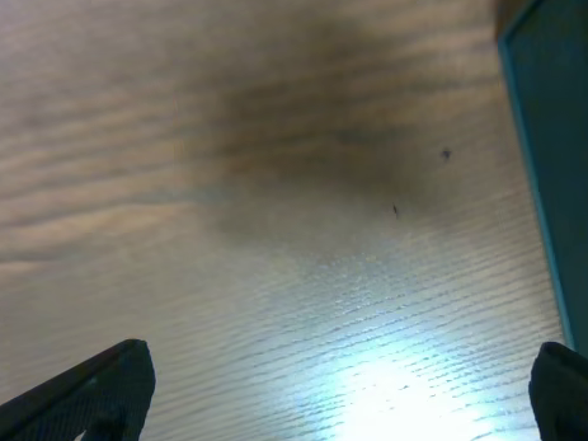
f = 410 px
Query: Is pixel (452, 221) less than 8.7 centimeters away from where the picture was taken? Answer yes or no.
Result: No.
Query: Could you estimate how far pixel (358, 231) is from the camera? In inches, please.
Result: 8.1 inches.
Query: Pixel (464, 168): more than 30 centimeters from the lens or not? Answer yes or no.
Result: No.
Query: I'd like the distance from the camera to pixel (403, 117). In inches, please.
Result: 8.0 inches.
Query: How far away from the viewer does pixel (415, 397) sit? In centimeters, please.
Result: 20.0 centimeters.
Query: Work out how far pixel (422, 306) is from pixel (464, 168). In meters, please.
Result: 0.072 meters.
